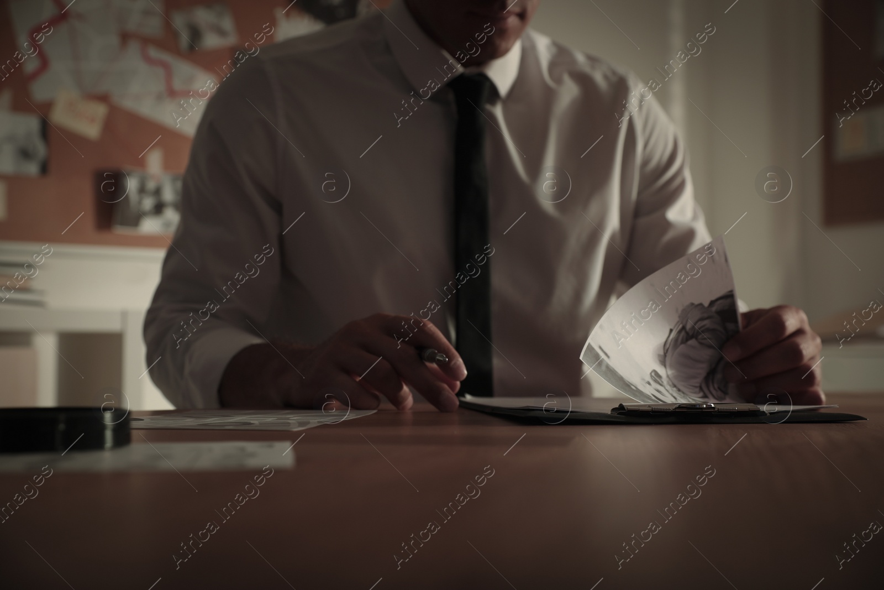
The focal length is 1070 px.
The black clipboard seen at column 664, row 415 — how long is it in cm? A rough figure will do.
28 cm.

The clipboard metal clip seen at column 689, row 408 — how long is it in cm? A rough figure will do.
11 cm.

Can you estimate how wide the photograph in hand seen at column 671, row 333 actually is in cm? A rough figure will do.
13 cm.

If you stretched a string from the photograph in hand seen at column 671, row 333 straight to the paper on desk seen at column 247, row 418, how long would it be in cm? A rough figure will do.
34 cm.

the shirt sleeve seen at column 221, row 244 vs the photograph in hand seen at column 671, row 333, which is further away
The shirt sleeve.

